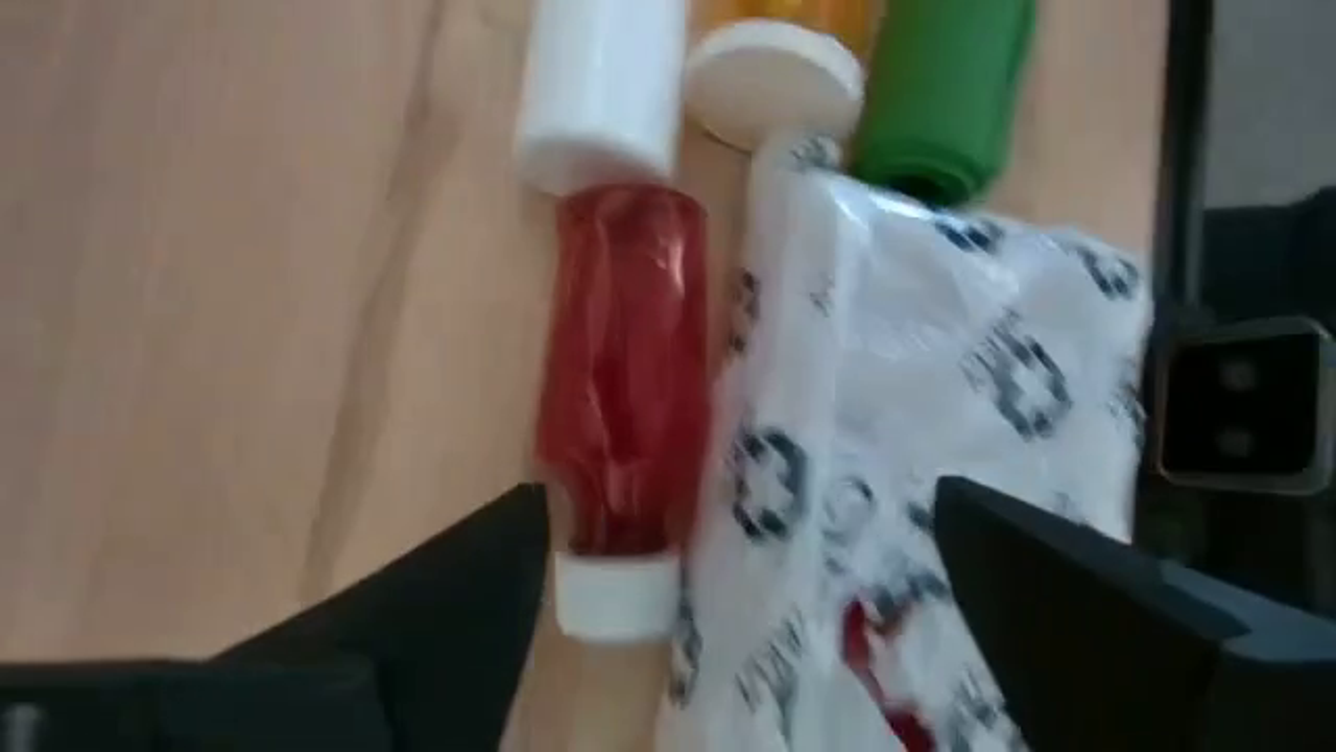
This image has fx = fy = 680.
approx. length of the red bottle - 0.106 metres
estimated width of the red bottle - 0.040 metres
